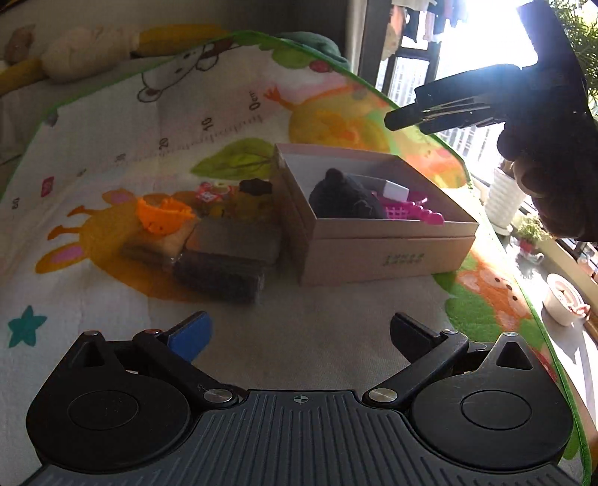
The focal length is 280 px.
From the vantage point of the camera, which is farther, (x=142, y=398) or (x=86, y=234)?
(x=86, y=234)

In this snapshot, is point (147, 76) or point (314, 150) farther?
point (147, 76)

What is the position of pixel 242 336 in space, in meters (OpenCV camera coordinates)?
(-0.042, 0.066, 0.196)

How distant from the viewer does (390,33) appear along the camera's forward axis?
3.910 ft

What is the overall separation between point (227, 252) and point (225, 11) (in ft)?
4.037

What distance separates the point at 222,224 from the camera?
0.278m

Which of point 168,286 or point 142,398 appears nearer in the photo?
point 142,398

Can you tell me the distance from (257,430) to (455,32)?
307.0cm

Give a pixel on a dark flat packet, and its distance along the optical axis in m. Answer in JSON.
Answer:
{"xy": [224, 269], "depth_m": 0.218}

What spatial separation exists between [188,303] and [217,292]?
0.086 ft

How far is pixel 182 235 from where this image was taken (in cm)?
25.2

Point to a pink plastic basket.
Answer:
[405, 213]

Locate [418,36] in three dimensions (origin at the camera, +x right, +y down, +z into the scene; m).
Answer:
(1.075, -1.903, 1.835)

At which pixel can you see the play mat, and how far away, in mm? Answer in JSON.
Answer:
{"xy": [112, 123], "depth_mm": 494}

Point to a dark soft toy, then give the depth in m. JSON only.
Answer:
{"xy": [345, 196], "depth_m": 0.257}

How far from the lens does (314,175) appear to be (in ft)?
1.292

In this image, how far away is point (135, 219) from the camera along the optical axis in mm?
282

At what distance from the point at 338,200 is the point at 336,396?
0.707ft

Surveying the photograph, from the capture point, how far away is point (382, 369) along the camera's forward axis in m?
0.189

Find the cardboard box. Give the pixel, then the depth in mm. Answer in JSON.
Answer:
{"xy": [388, 239], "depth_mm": 234}

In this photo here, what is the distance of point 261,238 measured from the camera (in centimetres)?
26.8

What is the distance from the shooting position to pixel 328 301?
23.7cm
